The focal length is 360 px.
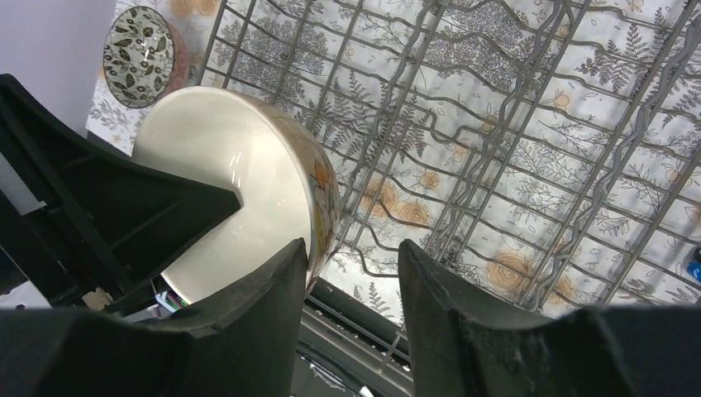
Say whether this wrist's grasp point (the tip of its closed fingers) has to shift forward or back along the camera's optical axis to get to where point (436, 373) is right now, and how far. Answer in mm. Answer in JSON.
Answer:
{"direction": "back", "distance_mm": 70}

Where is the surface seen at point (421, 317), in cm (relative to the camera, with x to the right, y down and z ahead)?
(1.8, 3.1, 9.8)

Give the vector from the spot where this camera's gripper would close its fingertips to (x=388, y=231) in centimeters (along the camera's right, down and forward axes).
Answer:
(3.8, 1.2, 23.2)

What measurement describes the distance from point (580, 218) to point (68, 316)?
14.31 inches

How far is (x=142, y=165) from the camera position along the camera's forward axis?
0.602 feet

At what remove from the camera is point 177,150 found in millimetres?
189

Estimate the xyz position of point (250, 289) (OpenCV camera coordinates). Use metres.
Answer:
(-0.027, 0.022, 0.091)

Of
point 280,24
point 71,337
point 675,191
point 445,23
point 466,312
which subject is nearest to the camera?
point 71,337

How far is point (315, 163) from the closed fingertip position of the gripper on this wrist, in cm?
3.8

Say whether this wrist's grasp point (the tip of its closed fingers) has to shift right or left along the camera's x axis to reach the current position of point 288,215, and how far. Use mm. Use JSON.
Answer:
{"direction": "left", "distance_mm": 39}

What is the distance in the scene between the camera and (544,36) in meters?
0.316

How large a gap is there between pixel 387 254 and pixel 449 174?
108 millimetres

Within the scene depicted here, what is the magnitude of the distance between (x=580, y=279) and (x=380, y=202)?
0.649ft

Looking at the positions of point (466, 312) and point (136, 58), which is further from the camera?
point (136, 58)

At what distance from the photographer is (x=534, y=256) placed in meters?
0.332

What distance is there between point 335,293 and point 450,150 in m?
0.203

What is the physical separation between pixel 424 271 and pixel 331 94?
32.5cm

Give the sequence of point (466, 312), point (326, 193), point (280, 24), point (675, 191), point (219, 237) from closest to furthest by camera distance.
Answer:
point (466, 312), point (326, 193), point (219, 237), point (675, 191), point (280, 24)

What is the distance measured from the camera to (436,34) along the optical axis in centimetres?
34.5

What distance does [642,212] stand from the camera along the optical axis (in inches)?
11.78

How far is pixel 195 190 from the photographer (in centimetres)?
19.8

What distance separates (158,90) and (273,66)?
0.172 metres

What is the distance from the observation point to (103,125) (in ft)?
1.735

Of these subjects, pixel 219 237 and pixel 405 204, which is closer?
pixel 219 237

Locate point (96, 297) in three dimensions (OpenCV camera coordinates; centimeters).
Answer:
(-11.0, 4.0, 15.1)

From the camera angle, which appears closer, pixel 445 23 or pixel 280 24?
pixel 445 23

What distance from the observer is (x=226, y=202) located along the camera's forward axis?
0.214 m
